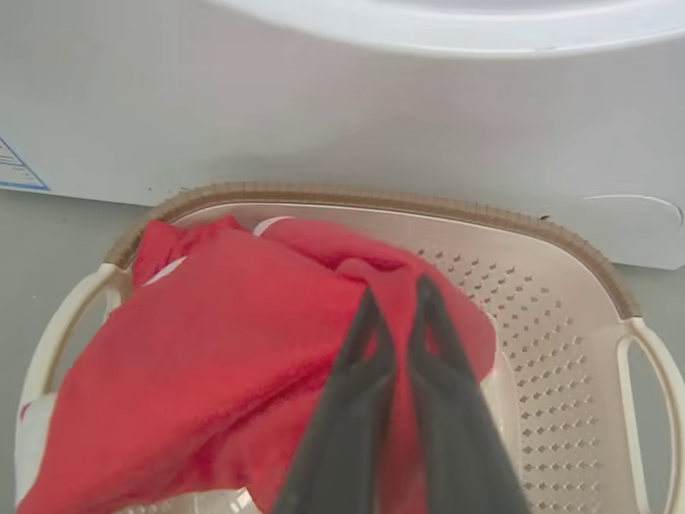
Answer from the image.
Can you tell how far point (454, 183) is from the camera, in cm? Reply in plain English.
From the lens, point (454, 183) is about 33.2cm away.
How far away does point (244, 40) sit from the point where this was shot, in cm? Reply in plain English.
From the viewpoint of this photo, point (244, 40) is 24.8cm away.
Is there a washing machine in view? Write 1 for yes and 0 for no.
1
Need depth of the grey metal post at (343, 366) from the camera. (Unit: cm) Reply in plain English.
I'd need a view that shows the grey metal post, and this one doesn't.
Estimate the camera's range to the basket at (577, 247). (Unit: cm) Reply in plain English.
The camera sees the basket at (577, 247) at a depth of 29.1cm.
